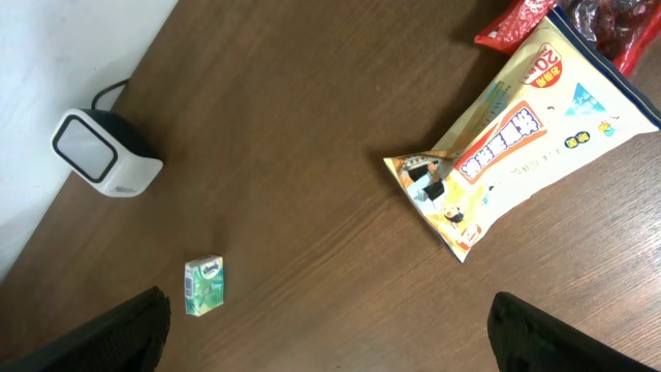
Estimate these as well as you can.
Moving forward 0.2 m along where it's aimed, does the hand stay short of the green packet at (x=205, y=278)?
yes
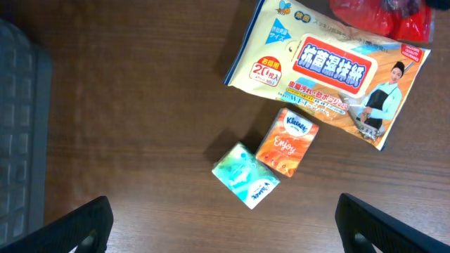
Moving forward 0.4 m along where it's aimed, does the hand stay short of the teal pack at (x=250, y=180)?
no
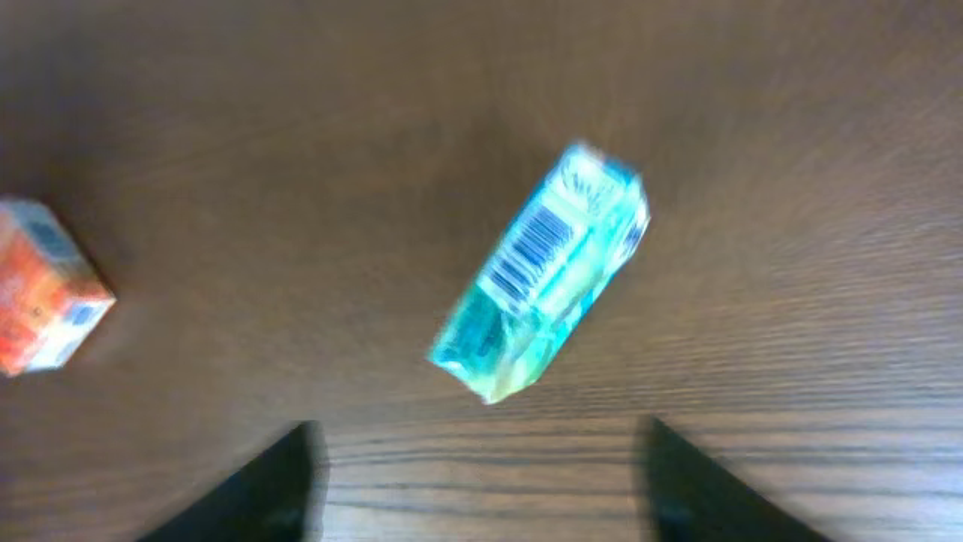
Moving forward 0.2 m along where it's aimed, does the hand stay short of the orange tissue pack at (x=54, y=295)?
no
